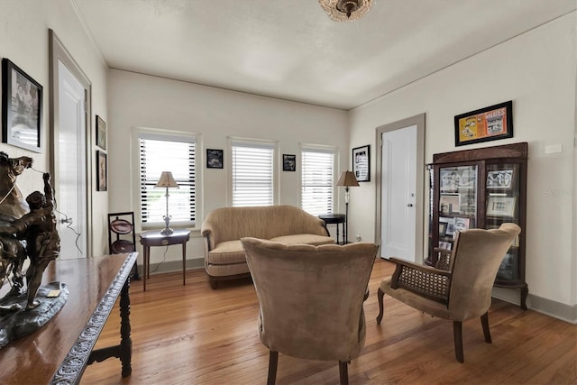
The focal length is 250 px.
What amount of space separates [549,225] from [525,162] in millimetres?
650

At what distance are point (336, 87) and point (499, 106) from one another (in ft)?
6.89

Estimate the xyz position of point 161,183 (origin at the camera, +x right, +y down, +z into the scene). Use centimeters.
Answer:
(-163, -12, 324)

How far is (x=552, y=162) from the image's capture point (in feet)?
7.91

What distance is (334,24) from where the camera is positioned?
2.44 meters

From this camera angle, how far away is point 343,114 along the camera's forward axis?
5074mm

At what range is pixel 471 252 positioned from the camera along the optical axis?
169cm

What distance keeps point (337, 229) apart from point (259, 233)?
156cm

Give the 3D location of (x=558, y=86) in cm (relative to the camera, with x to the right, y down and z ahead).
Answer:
(253, -100, 236)

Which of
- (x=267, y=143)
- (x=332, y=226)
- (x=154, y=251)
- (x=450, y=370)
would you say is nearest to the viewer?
(x=450, y=370)

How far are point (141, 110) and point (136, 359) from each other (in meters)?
3.05

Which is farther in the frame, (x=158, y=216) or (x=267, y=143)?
(x=267, y=143)

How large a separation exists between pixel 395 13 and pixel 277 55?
4.32 ft

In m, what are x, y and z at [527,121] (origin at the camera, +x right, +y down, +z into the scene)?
(2.45, -0.73, 2.58)

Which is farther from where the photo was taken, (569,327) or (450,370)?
(569,327)

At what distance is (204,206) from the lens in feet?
12.8

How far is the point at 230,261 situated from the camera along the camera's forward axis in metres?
3.12

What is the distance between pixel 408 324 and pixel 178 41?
3.66m

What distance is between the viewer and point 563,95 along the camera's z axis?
91.7 inches

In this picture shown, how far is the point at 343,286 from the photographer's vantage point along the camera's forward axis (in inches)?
50.7

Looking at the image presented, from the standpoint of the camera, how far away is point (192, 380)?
63.3 inches

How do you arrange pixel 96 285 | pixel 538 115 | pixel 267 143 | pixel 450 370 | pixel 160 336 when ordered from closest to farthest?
1. pixel 96 285
2. pixel 450 370
3. pixel 160 336
4. pixel 538 115
5. pixel 267 143

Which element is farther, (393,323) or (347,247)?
(393,323)
